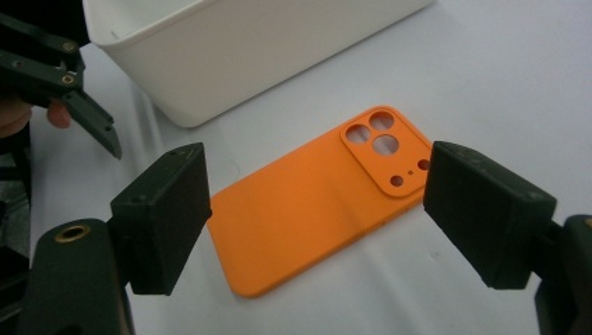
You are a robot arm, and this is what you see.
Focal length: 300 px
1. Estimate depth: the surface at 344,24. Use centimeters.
Approximately 24.3 centimeters.
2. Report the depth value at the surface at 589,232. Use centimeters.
Looks like 6.2 centimeters.
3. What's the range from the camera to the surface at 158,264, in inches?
Somewhere near 2.8 inches.
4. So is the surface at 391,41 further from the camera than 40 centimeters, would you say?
nope
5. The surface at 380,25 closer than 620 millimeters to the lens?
yep
